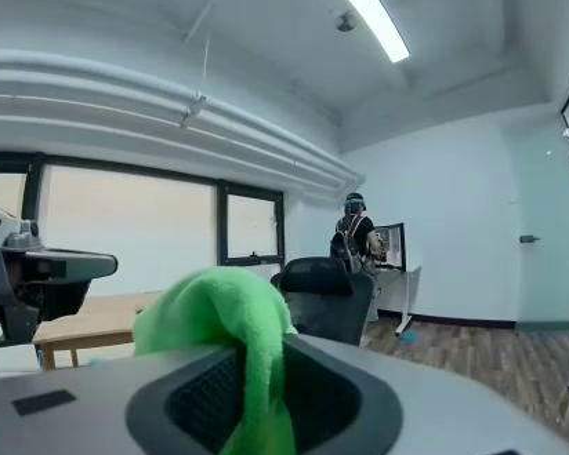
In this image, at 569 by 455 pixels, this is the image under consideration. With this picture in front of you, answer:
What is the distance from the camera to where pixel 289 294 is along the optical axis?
92.0cm

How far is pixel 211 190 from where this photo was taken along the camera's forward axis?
6.235ft

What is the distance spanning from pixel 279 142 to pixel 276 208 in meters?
0.855

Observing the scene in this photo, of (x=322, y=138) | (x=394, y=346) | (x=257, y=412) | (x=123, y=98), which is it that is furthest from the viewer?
(x=322, y=138)

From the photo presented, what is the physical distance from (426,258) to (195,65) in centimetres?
291.7

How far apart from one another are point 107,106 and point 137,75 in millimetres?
269

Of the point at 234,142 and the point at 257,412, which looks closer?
the point at 257,412

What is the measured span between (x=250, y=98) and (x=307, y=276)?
1.814m

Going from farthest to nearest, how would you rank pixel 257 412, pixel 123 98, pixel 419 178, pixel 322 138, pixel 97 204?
pixel 322 138 → pixel 419 178 → pixel 97 204 → pixel 123 98 → pixel 257 412

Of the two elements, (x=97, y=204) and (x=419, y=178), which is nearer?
(x=97, y=204)

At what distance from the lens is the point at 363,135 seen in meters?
2.554

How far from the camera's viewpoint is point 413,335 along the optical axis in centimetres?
176.6

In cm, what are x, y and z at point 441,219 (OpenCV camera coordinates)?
(163.3, -9.8, 191.3)

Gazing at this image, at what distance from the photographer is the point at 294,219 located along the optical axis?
2.332m

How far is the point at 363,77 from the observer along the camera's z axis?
207.4 centimetres

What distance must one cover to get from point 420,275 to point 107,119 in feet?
10.140

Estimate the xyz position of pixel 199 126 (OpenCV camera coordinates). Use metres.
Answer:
(-0.580, -0.719, 1.309)

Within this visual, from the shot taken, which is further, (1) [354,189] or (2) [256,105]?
(1) [354,189]

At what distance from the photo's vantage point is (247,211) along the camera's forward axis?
2.134 metres

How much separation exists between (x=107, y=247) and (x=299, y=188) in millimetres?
1947

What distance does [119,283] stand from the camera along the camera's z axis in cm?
127.7

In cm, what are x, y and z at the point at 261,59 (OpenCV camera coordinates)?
(-20.6, -176.7, 185.9)

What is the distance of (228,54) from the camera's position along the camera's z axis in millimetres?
1706
